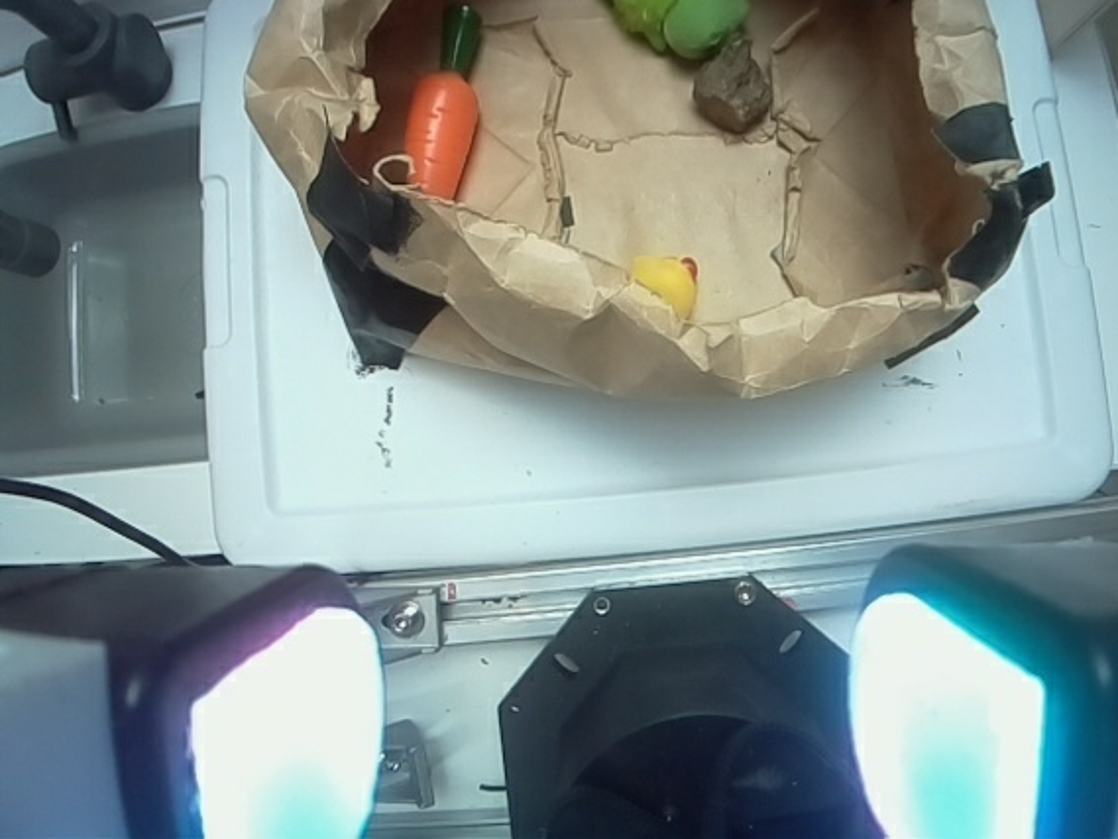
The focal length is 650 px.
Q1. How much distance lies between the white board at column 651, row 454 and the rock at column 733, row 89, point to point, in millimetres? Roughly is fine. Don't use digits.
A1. one hundred sixty-seven millimetres

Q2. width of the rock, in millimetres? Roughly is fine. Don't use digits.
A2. thirty-four millimetres

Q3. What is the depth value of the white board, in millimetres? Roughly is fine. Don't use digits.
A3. two hundred ninety-four millimetres

